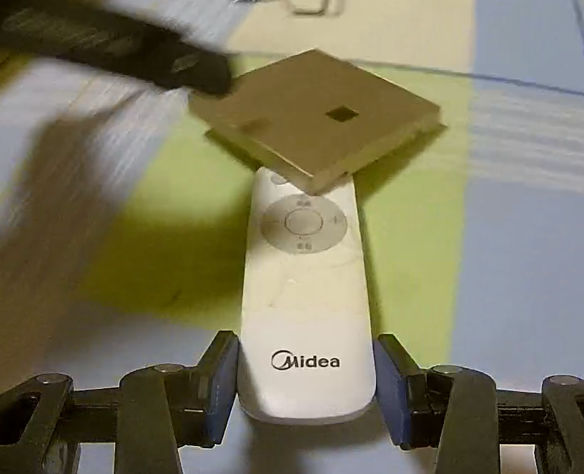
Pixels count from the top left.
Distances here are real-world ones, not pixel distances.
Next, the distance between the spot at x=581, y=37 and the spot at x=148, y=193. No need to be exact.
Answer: ~280 mm
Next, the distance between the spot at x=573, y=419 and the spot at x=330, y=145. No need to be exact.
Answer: ~150 mm
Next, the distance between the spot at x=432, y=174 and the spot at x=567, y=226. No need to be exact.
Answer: ~64 mm
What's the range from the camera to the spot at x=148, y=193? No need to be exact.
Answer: ~238 mm
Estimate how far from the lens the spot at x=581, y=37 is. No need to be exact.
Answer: ~292 mm
